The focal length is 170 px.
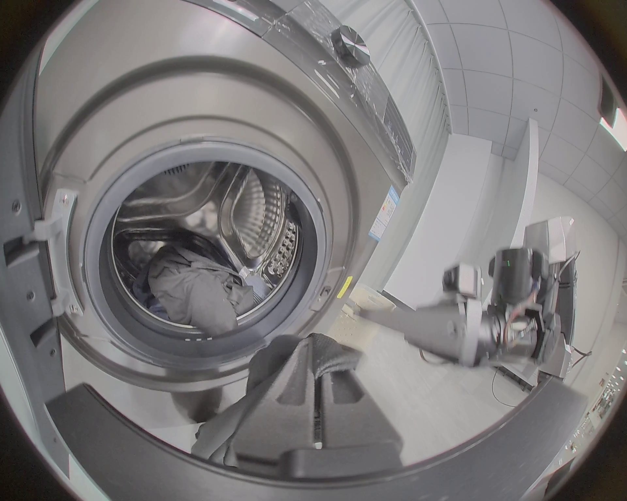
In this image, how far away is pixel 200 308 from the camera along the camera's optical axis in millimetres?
254

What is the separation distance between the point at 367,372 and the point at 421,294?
1758 millimetres

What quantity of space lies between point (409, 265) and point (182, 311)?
8.247 feet

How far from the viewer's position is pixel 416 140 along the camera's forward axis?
1.279 m

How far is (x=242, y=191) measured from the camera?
1.386ft

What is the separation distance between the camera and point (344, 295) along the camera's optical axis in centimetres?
37.4

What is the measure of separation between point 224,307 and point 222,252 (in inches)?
8.81

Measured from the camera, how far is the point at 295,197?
217 millimetres

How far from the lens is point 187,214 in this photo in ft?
1.129

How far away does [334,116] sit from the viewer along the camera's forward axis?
168 millimetres

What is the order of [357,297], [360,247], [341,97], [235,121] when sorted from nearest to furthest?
[235,121], [341,97], [360,247], [357,297]

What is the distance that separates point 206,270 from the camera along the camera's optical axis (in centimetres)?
32.8

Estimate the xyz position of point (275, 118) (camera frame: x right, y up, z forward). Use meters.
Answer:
(-0.039, 0.135, 0.144)

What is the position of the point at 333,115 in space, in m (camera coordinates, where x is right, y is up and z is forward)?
(0.024, 0.159, 0.167)

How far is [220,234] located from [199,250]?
0.236 ft

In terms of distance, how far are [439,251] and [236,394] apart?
2.541 m

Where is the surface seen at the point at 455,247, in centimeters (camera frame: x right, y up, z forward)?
(189.9, 3.9, 185.0)

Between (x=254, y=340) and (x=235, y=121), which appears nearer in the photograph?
(x=235, y=121)

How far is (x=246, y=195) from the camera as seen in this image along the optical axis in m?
0.441

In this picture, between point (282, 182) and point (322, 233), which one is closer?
point (282, 182)

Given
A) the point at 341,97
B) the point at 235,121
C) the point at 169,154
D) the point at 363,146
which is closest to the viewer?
the point at 169,154

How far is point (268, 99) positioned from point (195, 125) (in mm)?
74

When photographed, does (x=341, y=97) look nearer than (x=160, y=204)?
Yes
